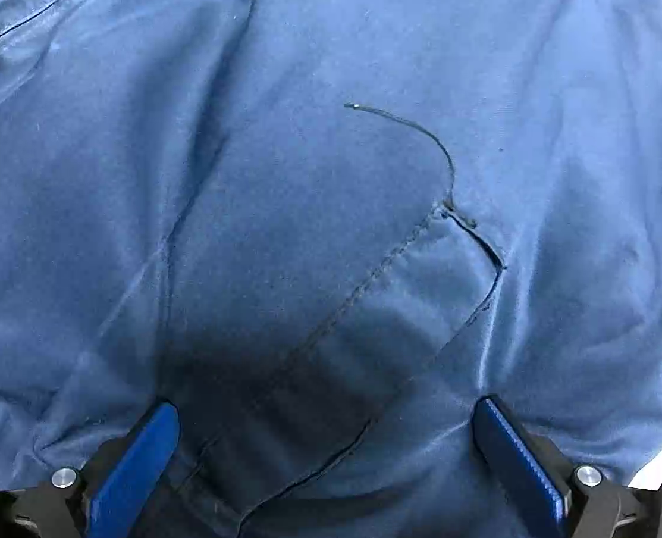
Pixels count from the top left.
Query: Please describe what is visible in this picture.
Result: Two gripper fingers with blue pads are positioned over wrinkled blue fabric that has a stitched seam, an open edge and a loose dark thread.
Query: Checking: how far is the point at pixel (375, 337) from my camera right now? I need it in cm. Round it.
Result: 10 centimetres
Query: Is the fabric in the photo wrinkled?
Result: Yes, it is.
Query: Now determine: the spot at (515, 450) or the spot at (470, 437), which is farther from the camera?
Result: the spot at (470, 437)
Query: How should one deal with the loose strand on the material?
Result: Trim it carefully with scissors rather than pulling it, so that the stitching does not unravel.
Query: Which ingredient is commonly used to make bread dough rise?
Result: Yeast.
